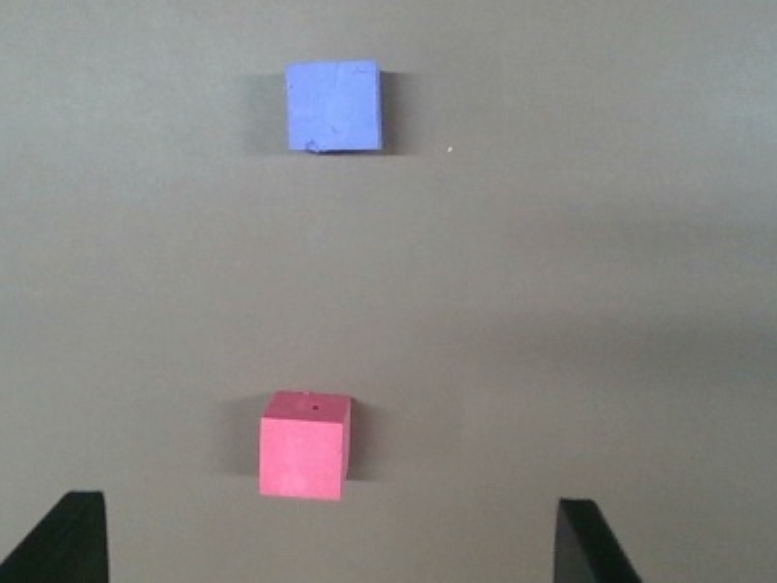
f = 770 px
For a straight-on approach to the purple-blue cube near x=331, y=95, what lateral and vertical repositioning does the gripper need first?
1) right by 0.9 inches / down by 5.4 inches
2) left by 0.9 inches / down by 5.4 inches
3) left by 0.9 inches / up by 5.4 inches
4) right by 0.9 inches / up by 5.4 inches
3) left by 0.9 inches / up by 5.4 inches
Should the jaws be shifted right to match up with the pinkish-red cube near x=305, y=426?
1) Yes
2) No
2) No
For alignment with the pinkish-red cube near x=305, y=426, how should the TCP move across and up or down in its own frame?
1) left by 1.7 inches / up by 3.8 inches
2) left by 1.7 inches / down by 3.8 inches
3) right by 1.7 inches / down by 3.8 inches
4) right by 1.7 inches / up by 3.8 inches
2) left by 1.7 inches / down by 3.8 inches
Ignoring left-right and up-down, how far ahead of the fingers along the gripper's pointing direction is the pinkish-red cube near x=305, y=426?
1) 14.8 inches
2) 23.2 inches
1) 14.8 inches
